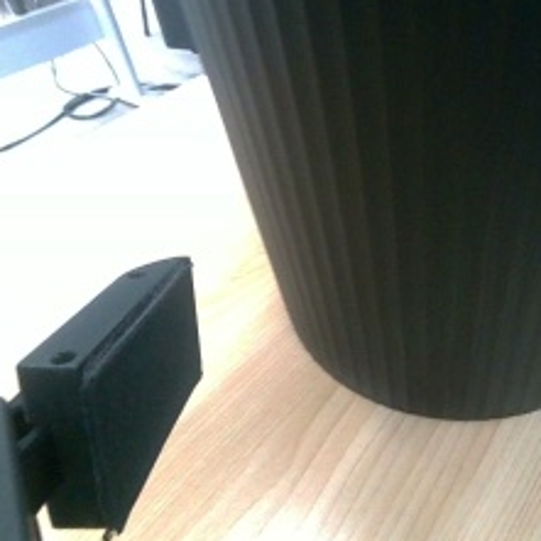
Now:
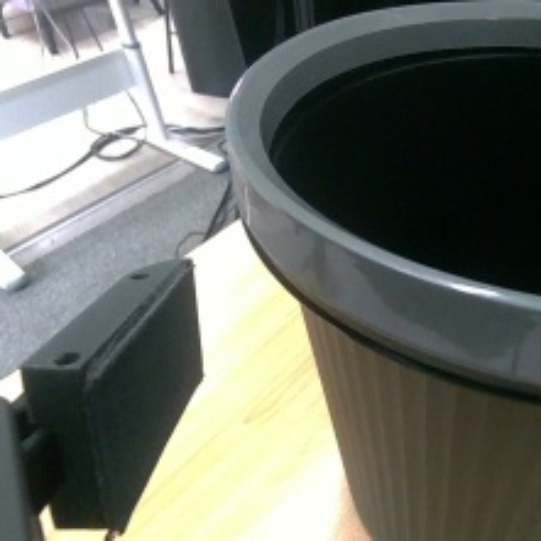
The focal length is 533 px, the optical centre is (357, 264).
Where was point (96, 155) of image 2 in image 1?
[69, 115]
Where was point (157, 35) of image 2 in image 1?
[131, 0]
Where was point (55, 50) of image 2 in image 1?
[26, 18]
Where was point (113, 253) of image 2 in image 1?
hidden
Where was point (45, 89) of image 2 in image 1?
[6, 39]
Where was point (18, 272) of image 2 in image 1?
out of view
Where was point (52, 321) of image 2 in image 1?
hidden
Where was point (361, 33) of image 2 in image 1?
out of view
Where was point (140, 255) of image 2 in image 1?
hidden
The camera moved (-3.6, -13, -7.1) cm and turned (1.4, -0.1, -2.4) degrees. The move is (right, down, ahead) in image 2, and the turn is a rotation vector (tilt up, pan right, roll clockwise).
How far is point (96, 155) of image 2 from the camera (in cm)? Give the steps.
Same point in image 1: (69, 115)
Lens distortion: small
Without the rotation = (69, 115) rotated by (-1.4, 0.1, 2.4) degrees = (78, 117)
Parallax in y = 117 − 155 = -38 px
Pixels from centre = 117 − 264 = -147 px
Depth = (focal length × move down − pixels from centre × move ahead) ÷ parallax = (533 × (-13) − (-147) × (-7.1)) ÷ (-38) = (-6929 − 1043.7) ÷ (-38) = -7972.7 ÷ (-38) = 209.8 cm
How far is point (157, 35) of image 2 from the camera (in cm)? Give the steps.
Same point in image 1: (131, 0)
Lens distortion: small
Without the rotation = (131, 0) rotated by (-1.4, 0.1, 2.4) degrees = (146, 7)
Parallax in y = 7 − 35 = -28 px
Pixels from centre = 7 − 264 = -257 px
Depth = (focal length × move down − pixels from centre × move ahead) ÷ parallax = (533 × (-13) − (-257) × (-7.1)) ÷ (-28) = (-6929 − 1824.7) ÷ (-28) = -8753.7 ÷ (-28) = 312.6 cm
